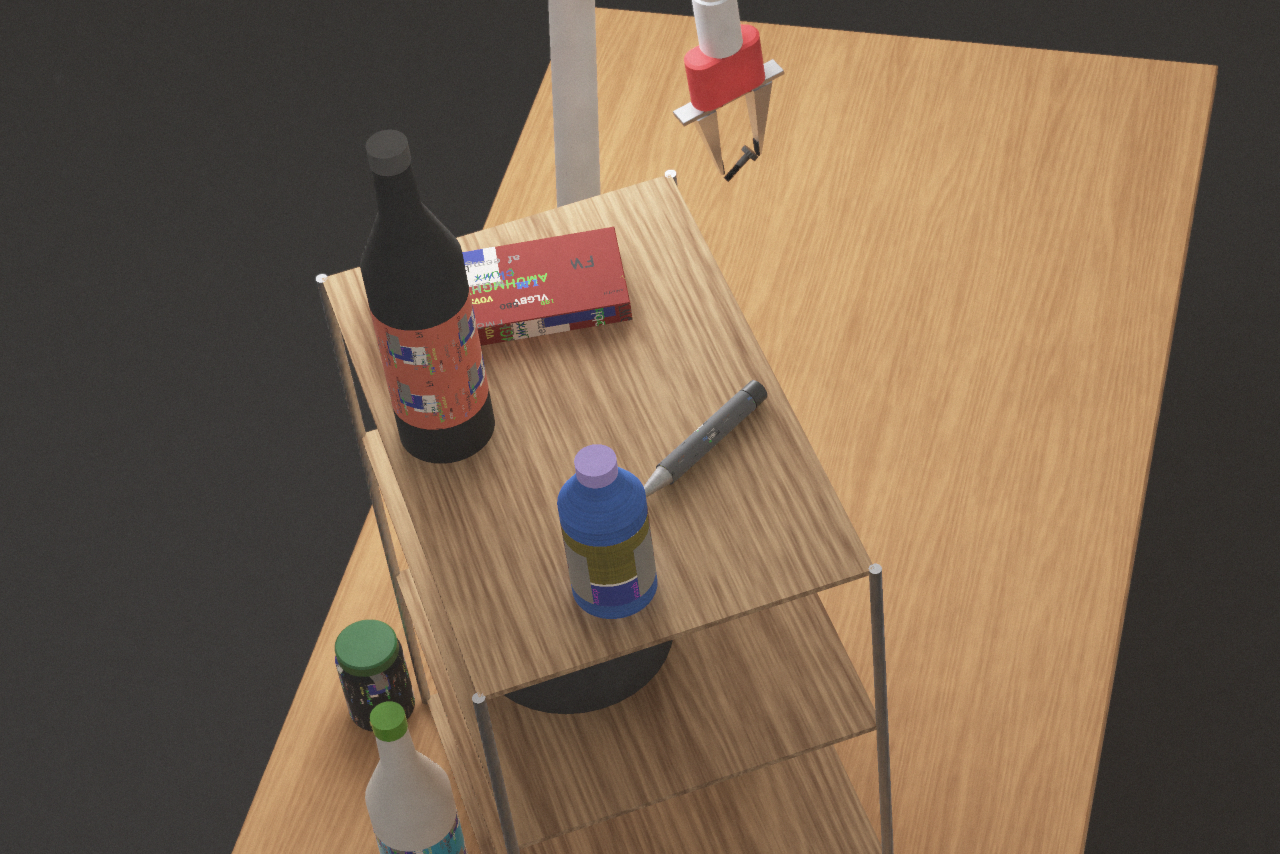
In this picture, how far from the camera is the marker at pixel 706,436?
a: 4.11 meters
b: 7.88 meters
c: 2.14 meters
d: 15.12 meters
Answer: c
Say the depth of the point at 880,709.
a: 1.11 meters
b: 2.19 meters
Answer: b
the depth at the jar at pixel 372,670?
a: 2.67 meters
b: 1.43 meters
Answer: a
